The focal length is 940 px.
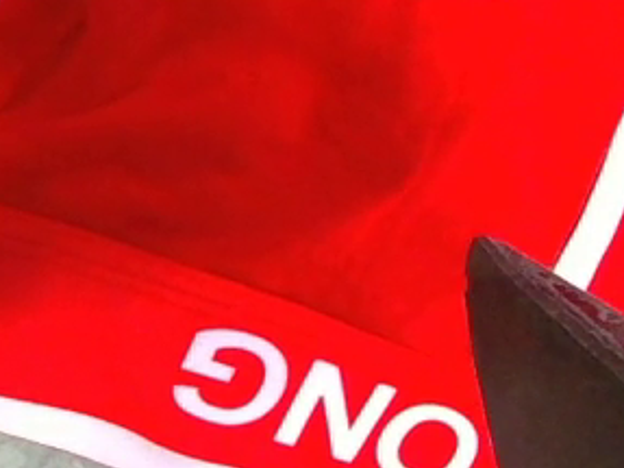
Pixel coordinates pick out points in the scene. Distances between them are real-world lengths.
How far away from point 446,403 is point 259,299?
0.167 ft

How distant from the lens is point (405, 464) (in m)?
0.20

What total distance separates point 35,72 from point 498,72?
8.4 cm

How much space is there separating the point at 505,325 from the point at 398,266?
5.4 cm

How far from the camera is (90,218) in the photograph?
154 mm

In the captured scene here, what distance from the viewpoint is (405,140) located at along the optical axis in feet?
0.56

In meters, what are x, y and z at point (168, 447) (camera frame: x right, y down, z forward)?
(-0.027, 0.040, 0.179)

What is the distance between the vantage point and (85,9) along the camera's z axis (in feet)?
0.46

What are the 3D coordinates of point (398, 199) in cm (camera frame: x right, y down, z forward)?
(1.6, -0.7, 17.6)

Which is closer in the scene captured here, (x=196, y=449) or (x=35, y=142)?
(x=35, y=142)

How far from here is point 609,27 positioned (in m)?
0.18

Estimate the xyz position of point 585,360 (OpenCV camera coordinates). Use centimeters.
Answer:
(2.8, 1.3, 10.0)

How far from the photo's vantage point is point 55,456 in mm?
174

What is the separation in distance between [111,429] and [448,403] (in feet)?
0.23

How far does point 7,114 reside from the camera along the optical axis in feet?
0.47

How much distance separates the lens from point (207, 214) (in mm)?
162

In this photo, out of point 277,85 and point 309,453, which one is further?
point 309,453

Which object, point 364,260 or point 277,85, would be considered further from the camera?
point 364,260

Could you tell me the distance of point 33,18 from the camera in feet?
0.46

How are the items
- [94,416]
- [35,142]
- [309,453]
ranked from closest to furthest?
[35,142] < [94,416] < [309,453]

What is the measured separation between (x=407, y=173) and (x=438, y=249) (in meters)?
0.02

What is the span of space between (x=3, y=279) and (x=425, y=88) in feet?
0.26

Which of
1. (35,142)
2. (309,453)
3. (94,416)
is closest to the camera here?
(35,142)
